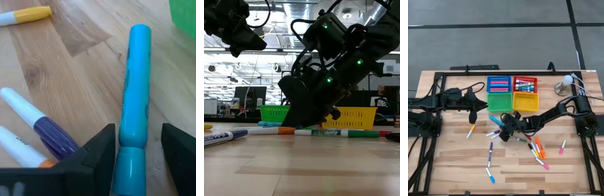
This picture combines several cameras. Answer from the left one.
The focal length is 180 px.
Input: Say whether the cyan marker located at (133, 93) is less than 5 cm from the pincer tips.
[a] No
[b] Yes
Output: [b] Yes
